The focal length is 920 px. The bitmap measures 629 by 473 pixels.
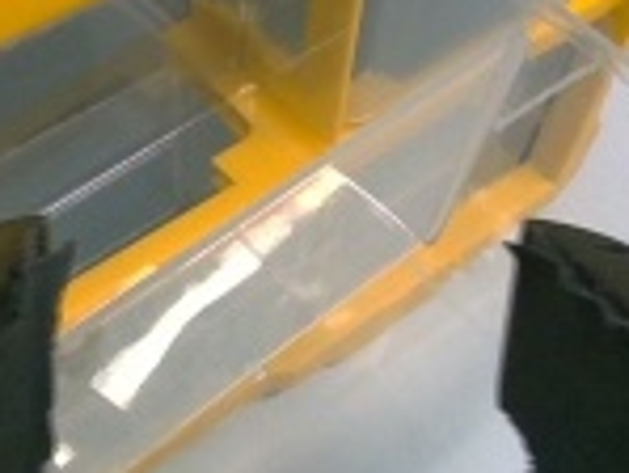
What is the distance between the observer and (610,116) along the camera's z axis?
172 millimetres

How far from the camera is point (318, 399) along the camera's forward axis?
32.8 centimetres

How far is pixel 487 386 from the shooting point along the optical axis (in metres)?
0.34

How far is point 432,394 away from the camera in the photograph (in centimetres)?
33.6

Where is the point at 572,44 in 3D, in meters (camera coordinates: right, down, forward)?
(0.045, -0.034, 0.169)

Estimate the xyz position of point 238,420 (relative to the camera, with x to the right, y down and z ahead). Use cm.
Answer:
(-2.8, 6.5, 32.1)

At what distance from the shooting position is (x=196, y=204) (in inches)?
9.13

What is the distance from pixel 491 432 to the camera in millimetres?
330

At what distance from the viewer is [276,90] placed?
0.24 meters

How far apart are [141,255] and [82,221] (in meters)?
0.02

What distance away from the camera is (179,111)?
0.24 meters
